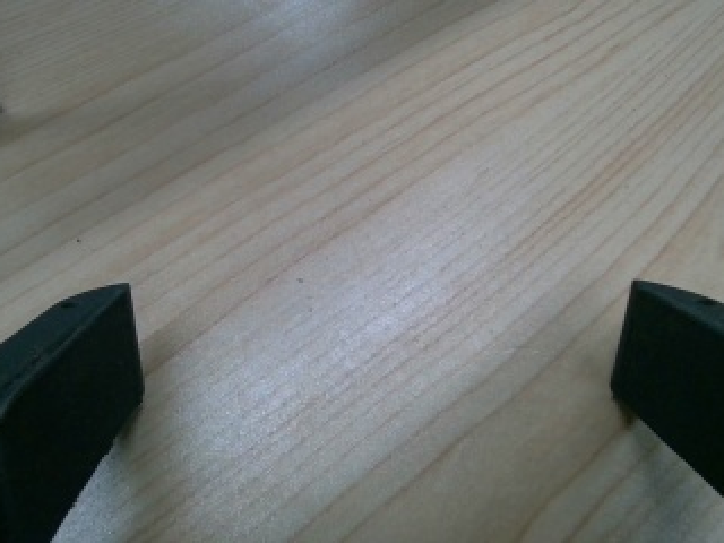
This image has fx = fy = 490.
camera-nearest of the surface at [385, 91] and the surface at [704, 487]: the surface at [704, 487]
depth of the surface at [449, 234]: 126mm
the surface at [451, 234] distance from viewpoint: 126mm
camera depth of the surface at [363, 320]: 113mm
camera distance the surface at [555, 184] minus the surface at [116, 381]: 62mm
